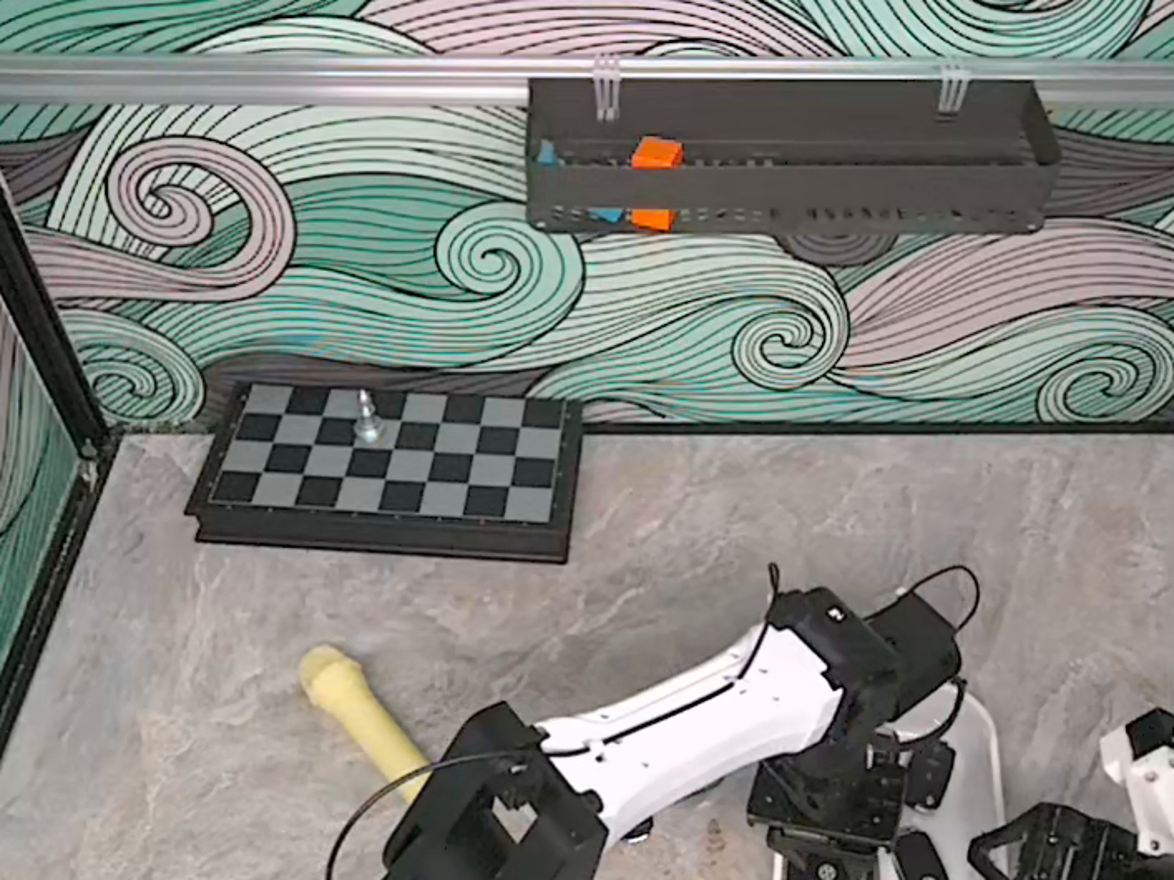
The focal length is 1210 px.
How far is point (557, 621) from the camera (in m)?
1.087
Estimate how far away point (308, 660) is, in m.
1.007
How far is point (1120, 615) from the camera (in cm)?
109.3
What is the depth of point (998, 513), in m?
1.173
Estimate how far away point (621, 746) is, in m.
0.606
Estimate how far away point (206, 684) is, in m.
1.043
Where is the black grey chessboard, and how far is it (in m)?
(294, 464), 1.155 m
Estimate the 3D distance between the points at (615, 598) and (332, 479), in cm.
29.3
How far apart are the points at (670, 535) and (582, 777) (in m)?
0.571
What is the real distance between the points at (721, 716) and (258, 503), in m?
0.633
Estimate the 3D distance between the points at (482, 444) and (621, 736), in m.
0.613
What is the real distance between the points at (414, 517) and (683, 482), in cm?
26.8
